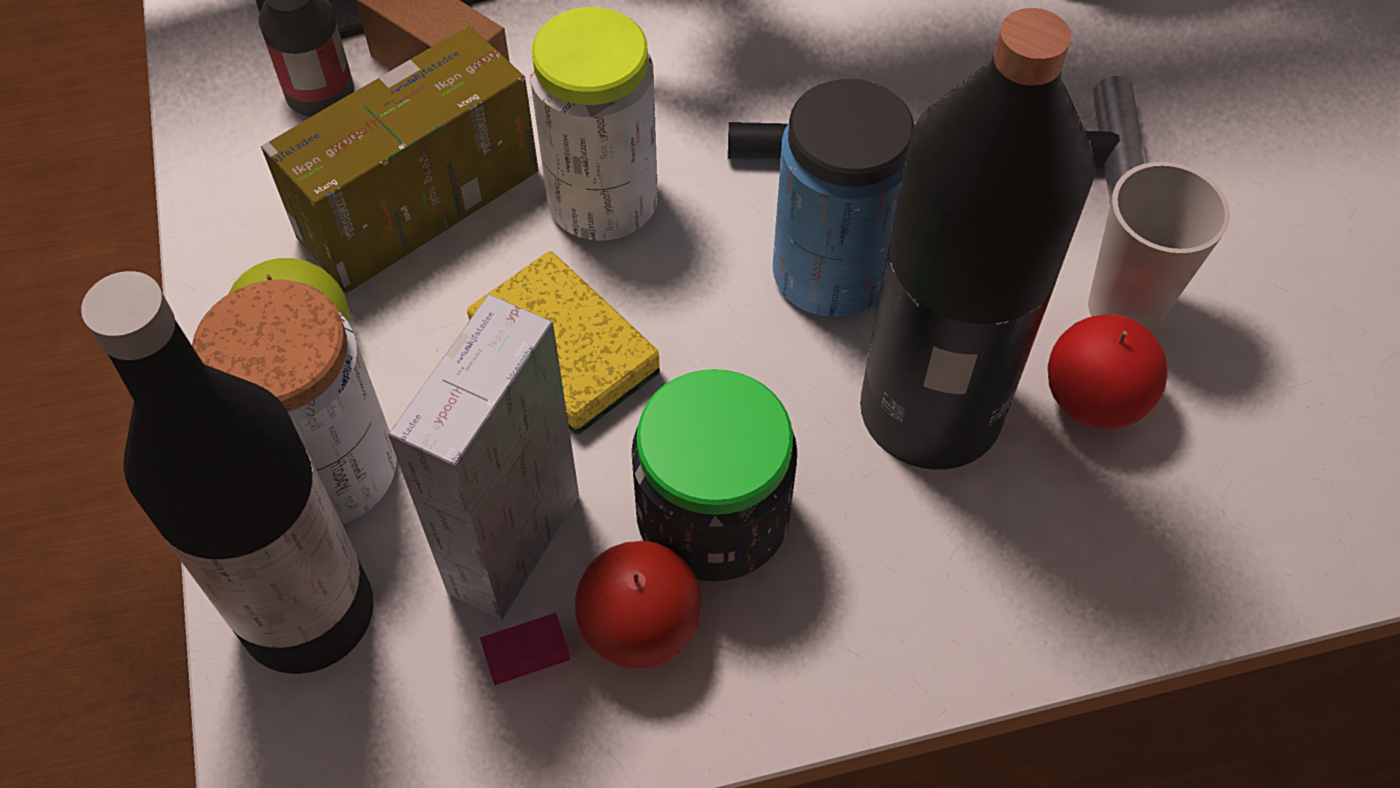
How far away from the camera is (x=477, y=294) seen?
0.915 meters

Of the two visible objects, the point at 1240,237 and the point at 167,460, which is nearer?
the point at 167,460

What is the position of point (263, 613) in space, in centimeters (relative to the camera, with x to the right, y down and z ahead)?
(-21.7, 10.9, 70.9)

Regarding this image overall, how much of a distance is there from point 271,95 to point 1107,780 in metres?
1.020

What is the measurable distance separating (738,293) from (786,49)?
219mm

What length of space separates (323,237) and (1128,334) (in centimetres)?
48.4

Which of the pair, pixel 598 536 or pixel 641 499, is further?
pixel 598 536

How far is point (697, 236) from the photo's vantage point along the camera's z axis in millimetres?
939

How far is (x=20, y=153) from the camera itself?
1.846 meters

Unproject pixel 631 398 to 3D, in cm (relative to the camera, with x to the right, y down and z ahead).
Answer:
(-4.2, 0.3, 87.4)

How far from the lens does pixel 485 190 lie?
3.085ft

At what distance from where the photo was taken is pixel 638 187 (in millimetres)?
900

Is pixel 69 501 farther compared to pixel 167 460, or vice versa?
pixel 69 501

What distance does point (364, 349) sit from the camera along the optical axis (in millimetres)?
892

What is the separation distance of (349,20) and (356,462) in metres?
0.397

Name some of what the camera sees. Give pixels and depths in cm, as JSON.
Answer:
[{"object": "block", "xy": [525, 648], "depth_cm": 77.0}, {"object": "box", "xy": [405, 157], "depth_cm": 86.4}]

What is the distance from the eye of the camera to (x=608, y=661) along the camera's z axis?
0.765m

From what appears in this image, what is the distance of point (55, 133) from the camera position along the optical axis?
1.864m
